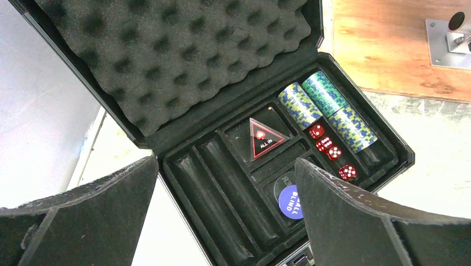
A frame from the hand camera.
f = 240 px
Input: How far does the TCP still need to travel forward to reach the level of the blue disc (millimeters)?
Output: That'd be 65 millimeters.
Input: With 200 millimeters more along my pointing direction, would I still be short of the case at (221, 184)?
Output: no
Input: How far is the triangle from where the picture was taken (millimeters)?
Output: 374 millimeters from the camera.
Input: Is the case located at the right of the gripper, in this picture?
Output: no
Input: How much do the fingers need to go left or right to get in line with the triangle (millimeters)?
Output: 55 millimeters to the right, roughly.
